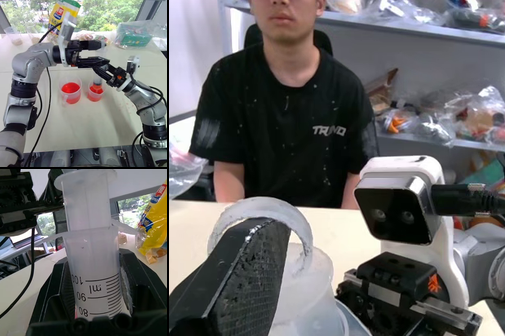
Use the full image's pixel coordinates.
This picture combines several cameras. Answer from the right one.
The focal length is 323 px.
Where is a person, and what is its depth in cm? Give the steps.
Position in the image: (289, 102)
Edge pixels: (199, 97), (370, 106)
Size in the image = √((370 - 199)² + (106 - 97)²) = 171 px
Physical size ≈ 43.7 cm
Distance = focal length × physical size / size in the image = 323 × 43.7 / 171 = 82.5 cm
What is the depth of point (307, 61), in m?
0.806
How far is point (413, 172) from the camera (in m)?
0.163
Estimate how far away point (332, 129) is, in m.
0.853
